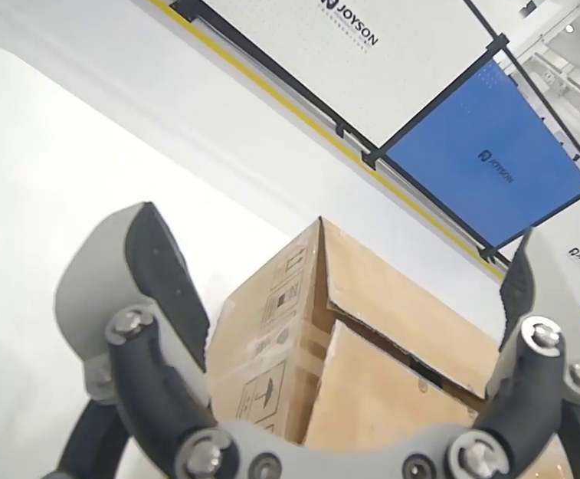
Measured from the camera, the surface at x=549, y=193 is 261.0 cm away.
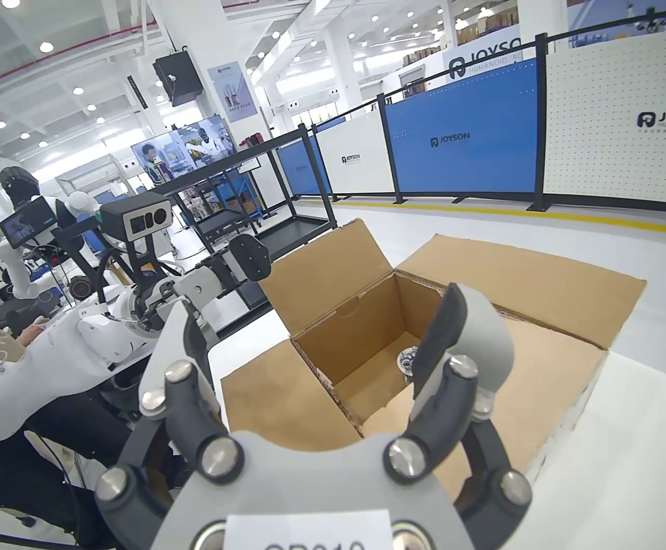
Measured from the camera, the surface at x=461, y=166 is 231.4 cm away.
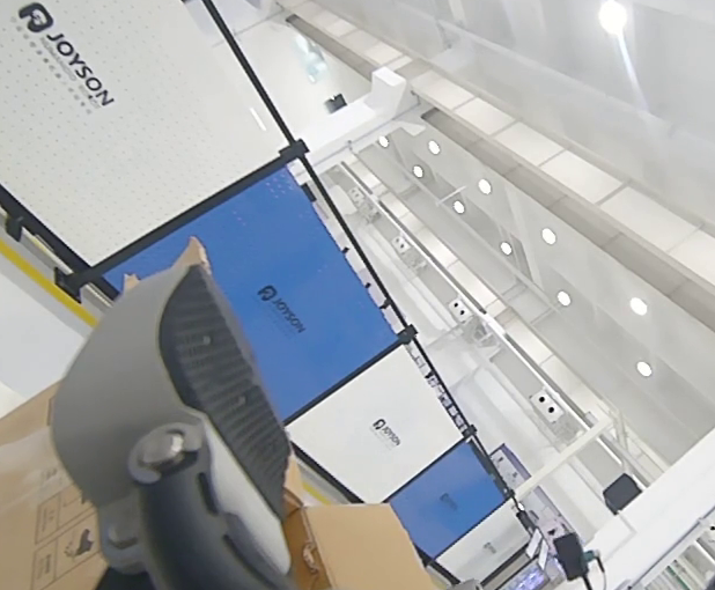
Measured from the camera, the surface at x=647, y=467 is 639.7 cm away.
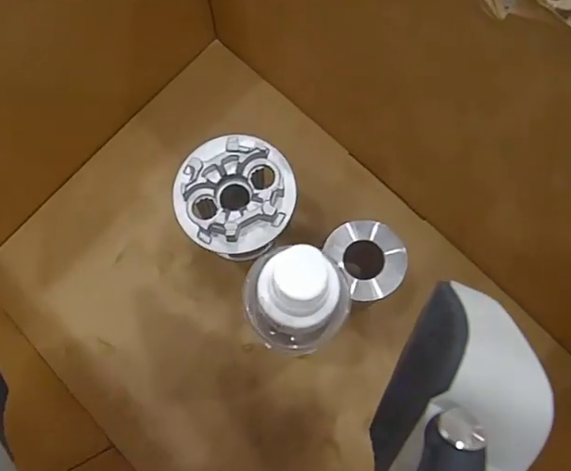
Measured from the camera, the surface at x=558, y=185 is 17.7 cm away.
